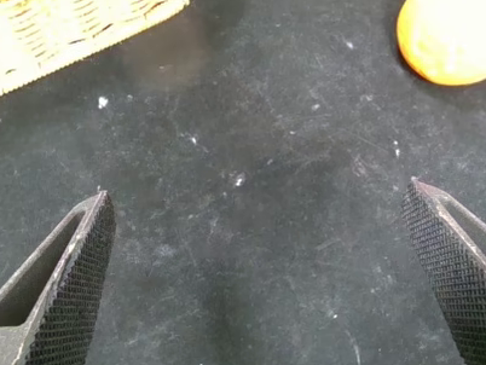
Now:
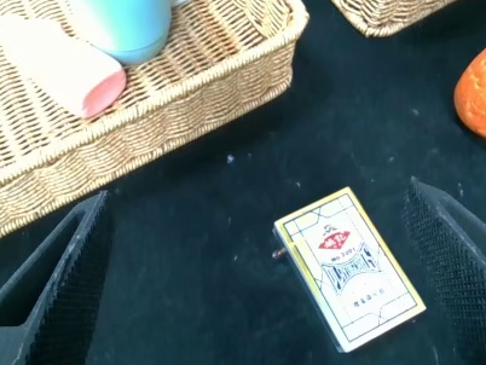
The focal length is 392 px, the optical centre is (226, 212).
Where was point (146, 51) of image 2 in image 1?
out of view
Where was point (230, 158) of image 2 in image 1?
[102, 101]
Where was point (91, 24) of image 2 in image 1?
out of view
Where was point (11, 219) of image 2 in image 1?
out of view
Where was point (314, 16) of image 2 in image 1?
out of view
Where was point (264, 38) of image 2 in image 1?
out of view
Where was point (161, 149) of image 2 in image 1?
out of view
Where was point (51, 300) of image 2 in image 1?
on the gripper
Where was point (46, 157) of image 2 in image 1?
out of view
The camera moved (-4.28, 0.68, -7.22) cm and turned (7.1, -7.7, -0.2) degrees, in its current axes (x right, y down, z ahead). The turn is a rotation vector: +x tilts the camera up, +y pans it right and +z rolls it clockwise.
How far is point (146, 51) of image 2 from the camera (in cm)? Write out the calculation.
Match in image 1: out of view, so can't triangulate
Depth ≈ 31.7 cm
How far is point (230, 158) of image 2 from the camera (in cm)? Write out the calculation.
Match in image 1: (102, 101)
Lens distortion: small
Without the rotation = (102, 101) rotated by (-7.1, 7.7, 0.2) degrees = (161, 154)
Parallax in x = 161 − 230 = -69 px
Pixels from centre = 161 − 226 = -65 px
Depth = (focal length × move right − pixels from centre × move ahead) ÷ parallax = (392 × (-4.28) − (-65) × (-7.22)) ÷ (-69) = (-1677.76 − 469.3) ÷ (-69) = -2147.06 ÷ (-69) = 31.1 cm
